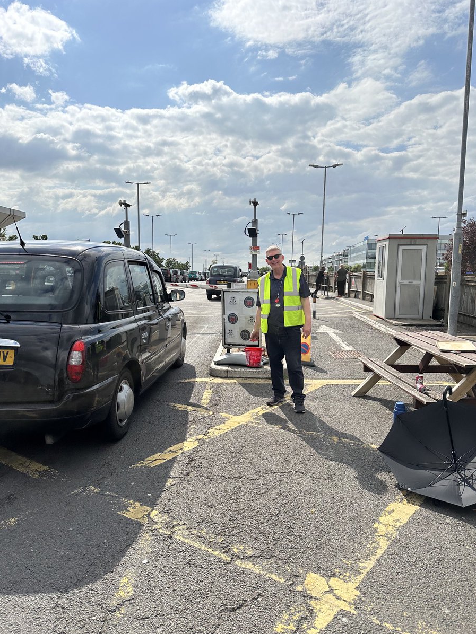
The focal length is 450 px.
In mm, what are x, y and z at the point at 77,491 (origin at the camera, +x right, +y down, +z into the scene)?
(-1210, 1317, 3392)

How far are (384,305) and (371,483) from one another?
10586 mm

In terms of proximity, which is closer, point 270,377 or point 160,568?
point 160,568

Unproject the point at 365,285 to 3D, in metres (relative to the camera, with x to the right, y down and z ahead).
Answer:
(6.57, -1.62, 23.15)

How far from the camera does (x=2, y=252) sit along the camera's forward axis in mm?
4093

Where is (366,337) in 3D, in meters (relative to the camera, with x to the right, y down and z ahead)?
(3.16, 0.52, 11.11)

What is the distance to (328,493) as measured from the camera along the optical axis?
134 inches

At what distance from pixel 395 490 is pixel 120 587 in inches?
84.3

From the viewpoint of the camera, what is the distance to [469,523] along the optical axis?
9.97ft

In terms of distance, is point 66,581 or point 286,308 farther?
point 286,308

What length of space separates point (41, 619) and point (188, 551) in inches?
32.9

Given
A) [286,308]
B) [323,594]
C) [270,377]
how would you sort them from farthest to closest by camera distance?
[270,377], [286,308], [323,594]

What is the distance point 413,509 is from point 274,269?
119 inches

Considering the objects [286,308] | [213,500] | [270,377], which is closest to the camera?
[213,500]

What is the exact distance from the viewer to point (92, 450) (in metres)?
4.15

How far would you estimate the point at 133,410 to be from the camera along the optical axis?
17.4 feet

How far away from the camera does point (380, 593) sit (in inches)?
92.7

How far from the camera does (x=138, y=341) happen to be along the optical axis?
469cm

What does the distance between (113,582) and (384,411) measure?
154 inches

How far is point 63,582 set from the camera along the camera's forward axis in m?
2.42

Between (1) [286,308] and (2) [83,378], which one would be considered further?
(1) [286,308]

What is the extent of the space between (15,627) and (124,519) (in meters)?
0.94

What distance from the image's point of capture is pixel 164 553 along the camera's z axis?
2.67m
